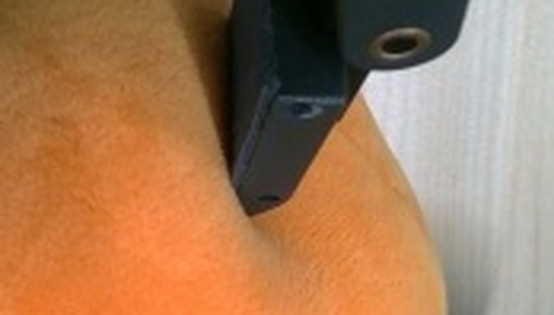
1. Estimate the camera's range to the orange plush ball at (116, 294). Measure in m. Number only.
0.07
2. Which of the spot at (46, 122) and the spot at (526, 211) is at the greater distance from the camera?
spot at (526, 211)
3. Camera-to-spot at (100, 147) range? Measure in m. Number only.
0.07
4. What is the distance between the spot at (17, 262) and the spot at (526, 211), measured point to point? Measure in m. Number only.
0.18
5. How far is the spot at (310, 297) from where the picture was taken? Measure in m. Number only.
0.09
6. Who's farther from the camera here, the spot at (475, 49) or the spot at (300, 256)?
spot at (475, 49)
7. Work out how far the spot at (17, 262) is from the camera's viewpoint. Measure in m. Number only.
0.07
